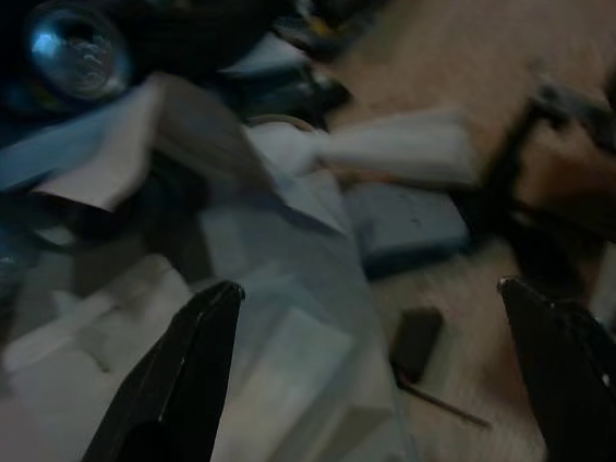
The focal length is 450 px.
Quick check: how far is the small dark block located at <414, 342> from point <133, 55>? -> ~24.1 centimetres.
Report the depth value at the small dark block located at <414, 342>. -> ~20.6 centimetres.
How far into the scene is point <427, 274>, counting from the camera? -> ~23.3 centimetres.
Estimate the camera's range to point <402, 197>. -> ~24.3 centimetres.
Depth estimate for point <268, 342>, please. -> ~21.2 centimetres.
Could you estimate how far point <133, 55> is from the camera? -> ~28.2 centimetres.
How far is point <103, 99> from me, looking through this camera? -> ~26.4 centimetres.
